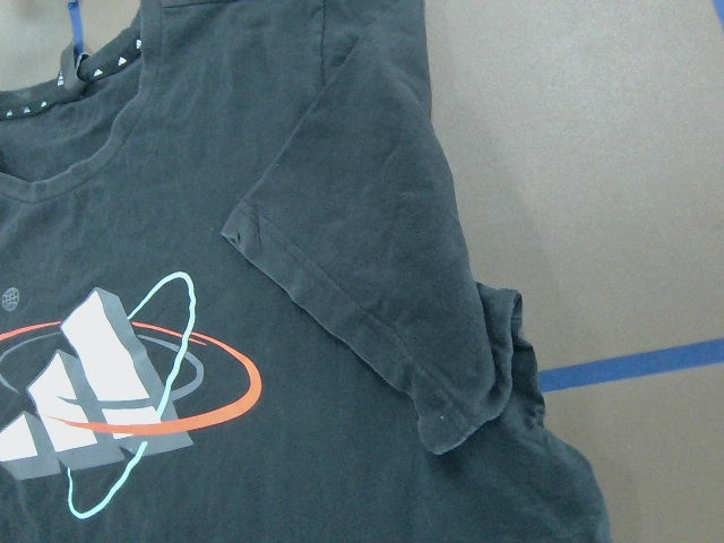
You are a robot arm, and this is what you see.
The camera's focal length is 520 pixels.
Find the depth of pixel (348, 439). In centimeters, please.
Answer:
26.9 centimeters
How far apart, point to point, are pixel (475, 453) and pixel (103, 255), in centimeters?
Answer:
26.9 centimeters
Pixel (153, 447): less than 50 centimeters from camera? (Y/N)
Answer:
Y
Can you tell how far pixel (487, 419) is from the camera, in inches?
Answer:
9.0 inches
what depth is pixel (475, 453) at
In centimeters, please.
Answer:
24.1 centimeters
